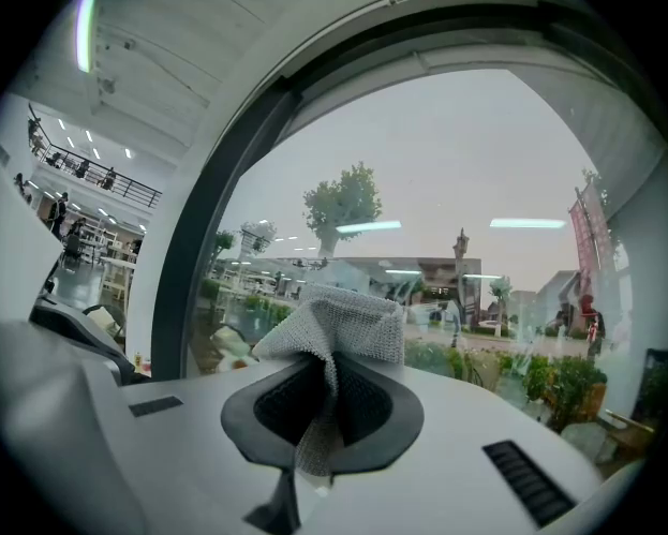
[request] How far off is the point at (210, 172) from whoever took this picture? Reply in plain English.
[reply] Maybe 53.3 cm.
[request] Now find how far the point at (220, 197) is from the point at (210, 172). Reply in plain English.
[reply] Roughly 12.4 cm in a straight line.
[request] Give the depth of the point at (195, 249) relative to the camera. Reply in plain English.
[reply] Close to 52.0 cm.
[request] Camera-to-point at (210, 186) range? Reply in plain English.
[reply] Somewhere near 54.4 cm.
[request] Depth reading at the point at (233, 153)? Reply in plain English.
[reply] It's 59.7 cm away.
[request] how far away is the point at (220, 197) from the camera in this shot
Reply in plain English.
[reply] Depth: 58.2 cm.
